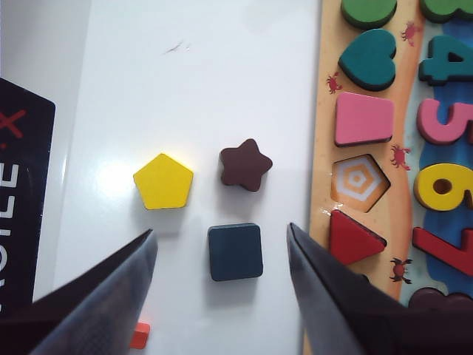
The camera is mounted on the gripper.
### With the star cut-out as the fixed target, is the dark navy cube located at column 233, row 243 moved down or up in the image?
up

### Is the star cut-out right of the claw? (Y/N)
Y

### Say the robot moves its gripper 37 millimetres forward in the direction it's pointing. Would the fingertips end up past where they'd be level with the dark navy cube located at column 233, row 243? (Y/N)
N

